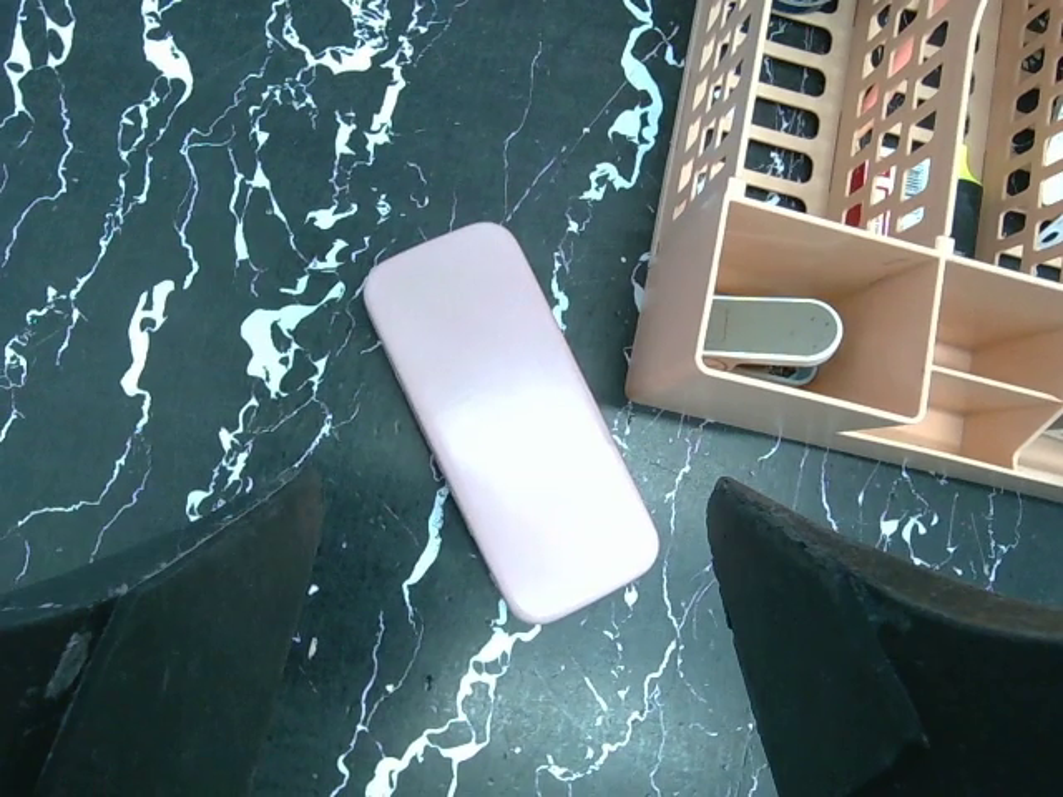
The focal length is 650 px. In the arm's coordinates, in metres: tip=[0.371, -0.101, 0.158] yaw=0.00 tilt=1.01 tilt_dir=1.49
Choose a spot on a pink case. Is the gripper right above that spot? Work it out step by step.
Pink case: at (548, 498)
Where the gripper would land: (479, 486)
Error right in the picture ~ 0.028 m
Error up in the picture ~ -0.005 m
Picture right, in the arm's axes = (cos(yaw), sin(yaw)) = (cos(0.00), sin(0.00)) = (1.000, 0.000)
Picture up, in the arm's axes = (-sin(yaw), cos(yaw)) = (0.000, 1.000)
Move = error right * picture right + error up * picture up = 0.028 * (1.000, 0.000) + (-0.005) * (0.000, 1.000) = (0.028, -0.005) m
New position = tip + move = (0.371, -0.101) + (0.028, -0.005) = (0.399, -0.106) m
Distance to move = sqrt(0.028**2 + (-0.005)**2) = 0.028 m
Lined up (within 0.02 m)? 0.028 >= 0.02, so no
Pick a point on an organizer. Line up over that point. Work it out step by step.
Organizer: at (832, 128)
Where the gripper would land: (479, 486)
Error right in the picture ~ 0.175 m
Error up in the picture ~ 0.178 m
Picture right, in the arm's axes = (cos(yaw), sin(yaw)) = (cos(0.00), sin(0.00)) = (1.000, 0.000)
Picture up, in the arm's axes = (-sin(yaw), cos(yaw)) = (0.000, 1.000)
Move = error right * picture right + error up * picture up = 0.175 * (1.000, 0.000) + 0.178 * (0.000, 1.000) = (0.175, 0.178) m
New position = tip + move = (0.371, -0.101) + (0.175, 0.178) = (0.546, 0.077) m
Distance to move = sqrt(0.175**2 + 0.178**2) = 0.250 m
Already lined up (within 0.02 m)? 0.250 >= 0.02, so no
